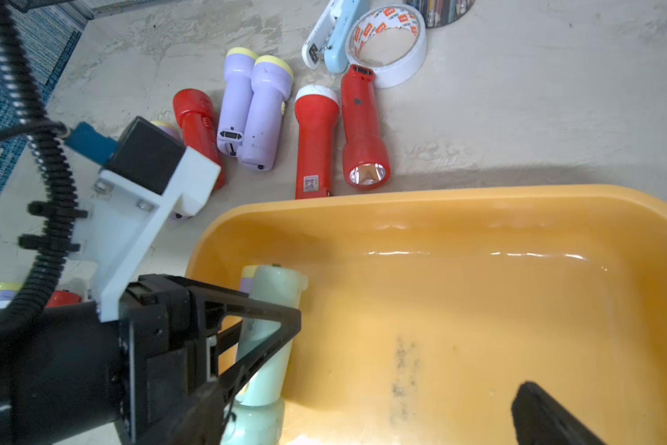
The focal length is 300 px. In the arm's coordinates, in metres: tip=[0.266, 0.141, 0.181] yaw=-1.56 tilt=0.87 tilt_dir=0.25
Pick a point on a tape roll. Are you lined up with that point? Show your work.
Tape roll: at (394, 16)
Going straight down, the gripper lands at: (427, 378)
Offset right in the image ≈ -0.012 m
Offset up in the image ≈ 0.363 m
Image right, in the arm's axes = (cos(yaw), sin(yaw)) = (cos(-1.56), sin(-1.56)) = (0.011, -1.000)
Image up, in the arm's axes = (-sin(yaw), cos(yaw)) = (1.000, 0.011)
Move = offset right · image right + offset up · image up = -0.012 · (0.011, -1.000) + 0.363 · (1.000, 0.011) = (0.363, 0.016) m
Goal = tip + move = (0.266, 0.141) + (0.363, 0.016) = (0.629, 0.157) m
Length of the move = √(0.363² + 0.016²) = 0.363 m
Lined up (within 0.02 m)? 0.363 ≥ 0.02, so no
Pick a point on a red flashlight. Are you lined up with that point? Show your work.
Red flashlight: at (364, 154)
Going straight down, the gripper lands at: (427, 378)
Offset right in the image ≈ -0.042 m
Offset up in the image ≈ 0.180 m
Image right, in the arm's axes = (cos(yaw), sin(yaw)) = (cos(-1.56), sin(-1.56)) = (0.011, -1.000)
Image up, in the arm's axes = (-sin(yaw), cos(yaw)) = (1.000, 0.011)
Move = offset right · image right + offset up · image up = -0.042 · (0.011, -1.000) + 0.180 · (1.000, 0.011) = (0.180, 0.044) m
Goal = tip + move = (0.266, 0.141) + (0.180, 0.044) = (0.446, 0.185) m
Length of the move = √(0.180² + 0.044²) = 0.185 m
Lined up (within 0.02 m)? 0.185 ≥ 0.02, so no
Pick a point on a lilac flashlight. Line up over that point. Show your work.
Lilac flashlight: at (272, 72)
Going straight down, the gripper lands at: (427, 378)
Offset right in the image ≈ -0.151 m
Offset up in the image ≈ 0.298 m
Image right, in the arm's axes = (cos(yaw), sin(yaw)) = (cos(-1.56), sin(-1.56)) = (0.011, -1.000)
Image up, in the arm's axes = (-sin(yaw), cos(yaw)) = (1.000, 0.011)
Move = offset right · image right + offset up · image up = -0.151 · (0.011, -1.000) + 0.298 · (1.000, 0.011) = (0.296, 0.154) m
Goal = tip + move = (0.266, 0.141) + (0.296, 0.154) = (0.562, 0.295) m
Length of the move = √(0.296² + 0.154²) = 0.334 m
Lined up to begin with (within 0.02 m)? 0.334 ≥ 0.02, so no
